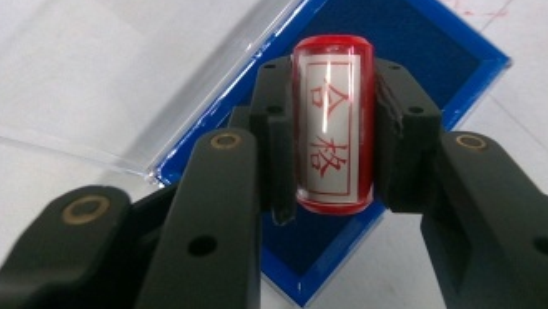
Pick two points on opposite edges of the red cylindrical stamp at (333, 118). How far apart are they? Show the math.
Real span ≈ 4.8 cm
Opposite edges: (333, 35), (333, 213)
Span in the image = 213 - 35 = 178 px
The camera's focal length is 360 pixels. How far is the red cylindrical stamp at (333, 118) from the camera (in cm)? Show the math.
Depth = focal length * real span / span in the image = 360 * 4.8 / 178 = 9.7 cm
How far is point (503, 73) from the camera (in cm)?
16.3
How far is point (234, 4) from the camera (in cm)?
16.7
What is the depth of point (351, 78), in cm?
9.5
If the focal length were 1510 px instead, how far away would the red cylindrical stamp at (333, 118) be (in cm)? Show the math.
Depth = focal length * real span / span in the image = 1510 * 4.8 / 178 = 40.7 cm
